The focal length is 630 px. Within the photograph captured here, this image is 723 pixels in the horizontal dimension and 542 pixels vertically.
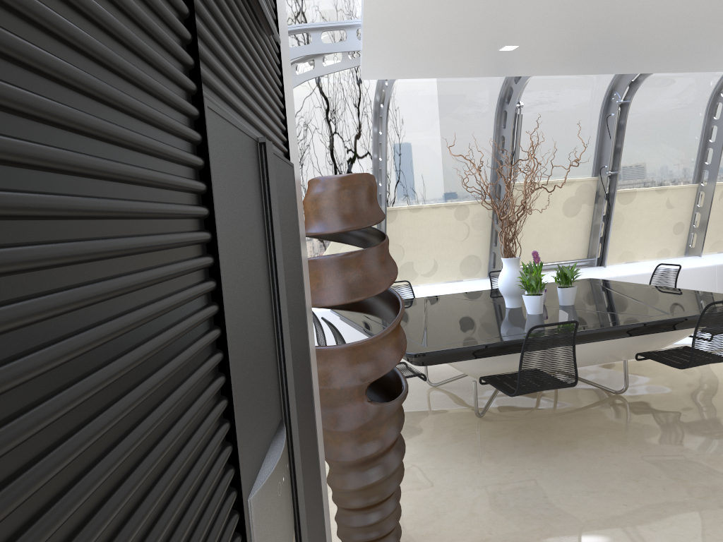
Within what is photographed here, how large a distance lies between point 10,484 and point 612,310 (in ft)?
16.6

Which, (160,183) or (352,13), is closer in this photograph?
(160,183)

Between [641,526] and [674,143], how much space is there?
6.63 meters

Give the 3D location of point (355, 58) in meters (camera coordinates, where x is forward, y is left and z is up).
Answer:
(5.79, 0.06, 1.97)

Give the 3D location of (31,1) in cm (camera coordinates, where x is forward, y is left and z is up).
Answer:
(38, 20, 16)

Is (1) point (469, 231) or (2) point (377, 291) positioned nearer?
(2) point (377, 291)

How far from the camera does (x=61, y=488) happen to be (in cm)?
39

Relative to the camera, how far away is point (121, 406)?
0.47 m

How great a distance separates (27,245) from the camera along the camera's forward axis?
1.19 ft

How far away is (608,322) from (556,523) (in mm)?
1696

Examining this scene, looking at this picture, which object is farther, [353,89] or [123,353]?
[353,89]

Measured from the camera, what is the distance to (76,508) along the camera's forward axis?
0.39m

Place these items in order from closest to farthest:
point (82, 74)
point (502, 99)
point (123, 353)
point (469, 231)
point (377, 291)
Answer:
point (82, 74) < point (123, 353) < point (377, 291) < point (502, 99) < point (469, 231)

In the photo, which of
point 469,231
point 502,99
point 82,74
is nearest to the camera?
point 82,74

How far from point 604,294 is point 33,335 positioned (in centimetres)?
588

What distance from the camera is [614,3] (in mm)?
4107

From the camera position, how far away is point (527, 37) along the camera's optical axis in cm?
477

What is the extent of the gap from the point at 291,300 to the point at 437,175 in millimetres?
6296

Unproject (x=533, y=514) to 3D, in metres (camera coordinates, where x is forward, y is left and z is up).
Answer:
(3.32, -0.91, -1.29)

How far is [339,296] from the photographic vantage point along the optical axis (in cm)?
267

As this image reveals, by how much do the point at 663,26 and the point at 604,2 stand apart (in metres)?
1.01

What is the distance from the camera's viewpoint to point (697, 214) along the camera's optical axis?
886 cm

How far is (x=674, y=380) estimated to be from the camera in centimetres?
548
